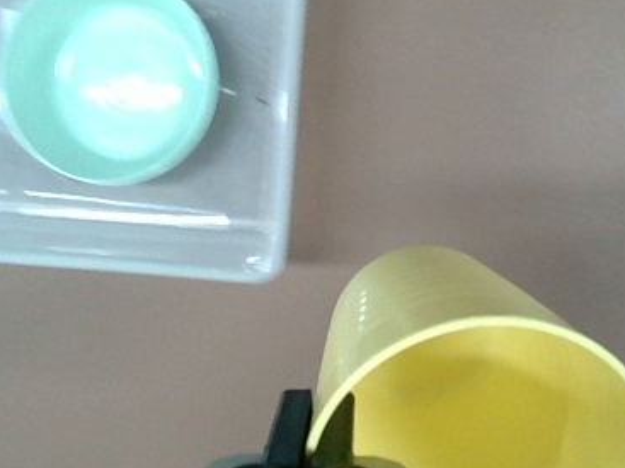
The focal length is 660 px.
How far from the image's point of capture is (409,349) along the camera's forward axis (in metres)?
0.24

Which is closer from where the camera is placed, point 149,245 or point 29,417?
point 149,245

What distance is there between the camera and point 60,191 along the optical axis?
0.43 meters

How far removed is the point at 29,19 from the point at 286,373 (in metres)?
0.27

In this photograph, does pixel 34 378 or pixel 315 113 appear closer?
pixel 315 113

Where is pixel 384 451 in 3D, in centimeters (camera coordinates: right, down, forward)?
(2.3, 7.0, 21.5)

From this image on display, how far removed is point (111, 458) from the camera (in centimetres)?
44.7

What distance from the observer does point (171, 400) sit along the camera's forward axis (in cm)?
44.1

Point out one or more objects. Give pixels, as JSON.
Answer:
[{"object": "clear box", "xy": [290, 46]}]

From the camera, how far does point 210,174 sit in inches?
16.59

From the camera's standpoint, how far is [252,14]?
406 mm

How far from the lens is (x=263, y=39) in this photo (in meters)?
0.41

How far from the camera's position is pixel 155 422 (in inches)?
17.44

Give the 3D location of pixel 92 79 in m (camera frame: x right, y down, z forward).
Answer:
(-0.136, -0.097, 0.414)

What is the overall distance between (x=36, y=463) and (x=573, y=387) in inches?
15.15

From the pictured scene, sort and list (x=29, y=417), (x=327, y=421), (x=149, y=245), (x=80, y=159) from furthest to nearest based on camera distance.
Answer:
(x=29, y=417), (x=80, y=159), (x=149, y=245), (x=327, y=421)

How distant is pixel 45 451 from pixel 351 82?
0.31 m

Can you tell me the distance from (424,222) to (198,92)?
0.539 feet
